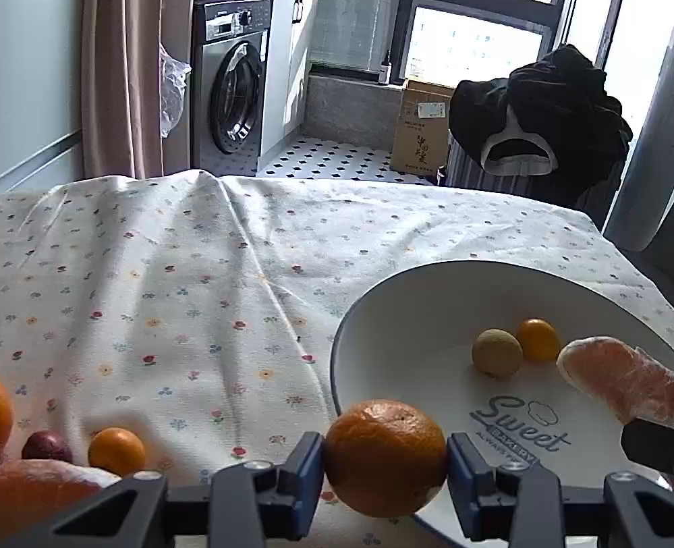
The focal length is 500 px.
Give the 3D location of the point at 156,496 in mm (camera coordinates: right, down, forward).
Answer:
(-35, 40, 83)

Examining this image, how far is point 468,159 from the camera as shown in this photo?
1.203 meters

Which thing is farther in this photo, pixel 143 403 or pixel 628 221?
pixel 628 221

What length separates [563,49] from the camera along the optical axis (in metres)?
1.066

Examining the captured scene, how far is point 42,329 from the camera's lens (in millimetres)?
266

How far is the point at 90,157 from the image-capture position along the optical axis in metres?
1.061

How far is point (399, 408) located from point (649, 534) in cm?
8.0

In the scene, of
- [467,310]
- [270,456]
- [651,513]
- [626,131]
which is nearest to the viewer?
[651,513]

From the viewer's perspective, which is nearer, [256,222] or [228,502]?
[228,502]

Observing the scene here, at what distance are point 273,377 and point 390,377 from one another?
6.1cm

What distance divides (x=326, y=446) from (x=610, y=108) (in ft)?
3.953

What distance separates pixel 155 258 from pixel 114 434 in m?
0.171

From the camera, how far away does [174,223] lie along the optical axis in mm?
385

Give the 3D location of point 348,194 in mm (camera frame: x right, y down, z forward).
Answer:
(10, -73, 456)

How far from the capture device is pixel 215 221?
1.274 ft

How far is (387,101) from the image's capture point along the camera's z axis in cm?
255.8

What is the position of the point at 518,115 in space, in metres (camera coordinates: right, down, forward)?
(0.413, -0.380, 1.079)

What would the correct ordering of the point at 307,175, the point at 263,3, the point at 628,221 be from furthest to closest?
1. the point at 307,175
2. the point at 263,3
3. the point at 628,221

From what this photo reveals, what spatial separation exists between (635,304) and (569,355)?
21.1 cm

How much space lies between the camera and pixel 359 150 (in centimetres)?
263.5

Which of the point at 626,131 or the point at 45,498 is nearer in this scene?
the point at 45,498

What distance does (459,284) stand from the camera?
0.953ft

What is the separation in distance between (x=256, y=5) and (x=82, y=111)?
0.980 metres
